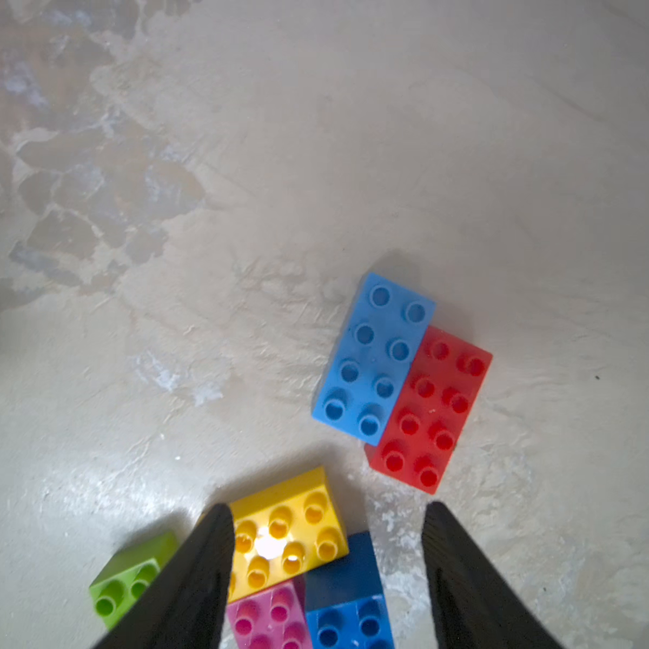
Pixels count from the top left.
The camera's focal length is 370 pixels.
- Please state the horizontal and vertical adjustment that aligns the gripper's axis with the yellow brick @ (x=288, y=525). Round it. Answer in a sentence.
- The alignment correction needed for the yellow brick @ (x=288, y=525) in the gripper frame is 2 cm left and 5 cm down.
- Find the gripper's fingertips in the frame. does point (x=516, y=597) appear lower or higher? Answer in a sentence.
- In the frame, point (x=516, y=597) appears lower than the gripper's fingertips.
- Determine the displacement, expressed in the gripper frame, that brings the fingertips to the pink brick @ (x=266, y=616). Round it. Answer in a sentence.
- You'd move 3 cm left, 9 cm down and 3 cm forward.
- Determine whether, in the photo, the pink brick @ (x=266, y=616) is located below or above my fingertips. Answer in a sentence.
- The pink brick @ (x=266, y=616) appears below the fingertips in the photo.
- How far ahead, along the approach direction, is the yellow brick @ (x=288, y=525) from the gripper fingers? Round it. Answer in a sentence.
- I'd say 4 cm.
